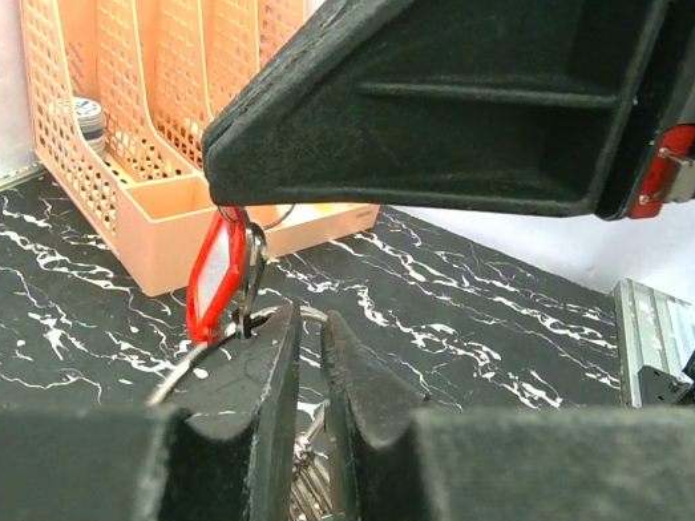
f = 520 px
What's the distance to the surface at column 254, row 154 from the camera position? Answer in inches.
4.0
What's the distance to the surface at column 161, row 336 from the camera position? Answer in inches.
18.0
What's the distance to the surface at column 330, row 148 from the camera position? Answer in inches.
4.1
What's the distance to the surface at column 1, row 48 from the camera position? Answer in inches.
21.3
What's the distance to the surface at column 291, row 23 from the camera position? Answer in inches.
28.0
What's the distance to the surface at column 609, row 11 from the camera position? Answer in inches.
3.9
